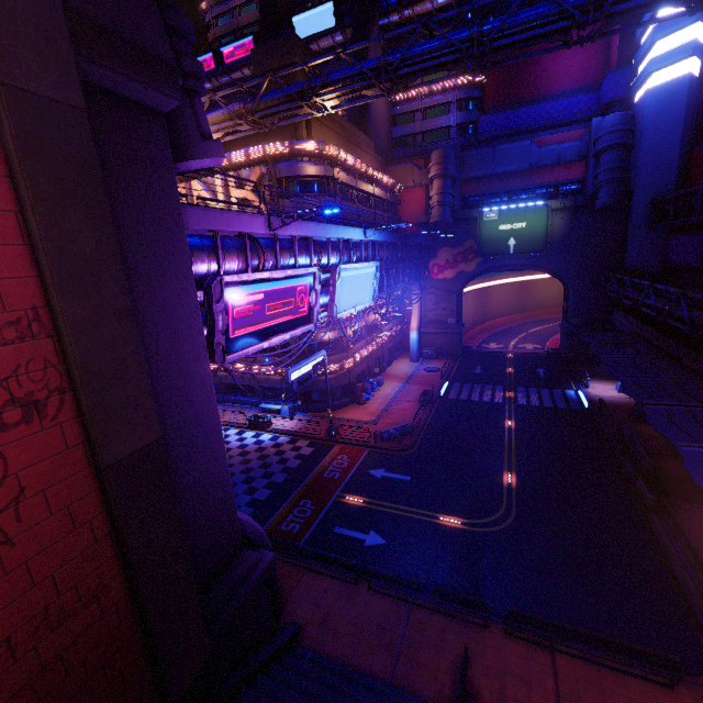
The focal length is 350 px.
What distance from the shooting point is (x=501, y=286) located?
6588 cm

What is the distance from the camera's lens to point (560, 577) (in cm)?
1525

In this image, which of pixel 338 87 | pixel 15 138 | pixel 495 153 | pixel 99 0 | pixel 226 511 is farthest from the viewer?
pixel 495 153

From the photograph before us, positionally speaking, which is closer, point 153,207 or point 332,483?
point 153,207

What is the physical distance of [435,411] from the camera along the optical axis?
1272 inches

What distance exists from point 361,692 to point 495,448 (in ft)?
59.0

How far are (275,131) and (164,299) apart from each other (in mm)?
28904

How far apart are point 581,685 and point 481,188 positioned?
150 feet

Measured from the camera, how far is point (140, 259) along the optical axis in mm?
8273

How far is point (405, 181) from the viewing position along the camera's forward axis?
46594 millimetres

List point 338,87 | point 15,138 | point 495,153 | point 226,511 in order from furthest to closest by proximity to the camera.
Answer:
point 495,153 → point 338,87 → point 226,511 → point 15,138

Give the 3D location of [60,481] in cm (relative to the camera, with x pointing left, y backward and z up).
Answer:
(511, -619, -229)

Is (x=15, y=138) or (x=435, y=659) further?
(x=435, y=659)

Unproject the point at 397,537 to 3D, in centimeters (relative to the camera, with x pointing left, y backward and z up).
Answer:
(-235, -1809, -958)

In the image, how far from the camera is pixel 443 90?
49.2m

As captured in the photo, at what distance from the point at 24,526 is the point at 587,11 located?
2688cm

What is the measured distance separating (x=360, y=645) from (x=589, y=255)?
142 feet

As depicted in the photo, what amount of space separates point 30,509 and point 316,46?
64.1m

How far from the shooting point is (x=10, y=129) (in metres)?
5.17

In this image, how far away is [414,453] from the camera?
1013 inches

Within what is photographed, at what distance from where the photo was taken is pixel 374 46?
149 feet

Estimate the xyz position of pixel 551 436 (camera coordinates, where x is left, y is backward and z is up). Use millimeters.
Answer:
(-15122, -26516, -6422)

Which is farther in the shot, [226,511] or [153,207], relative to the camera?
[226,511]
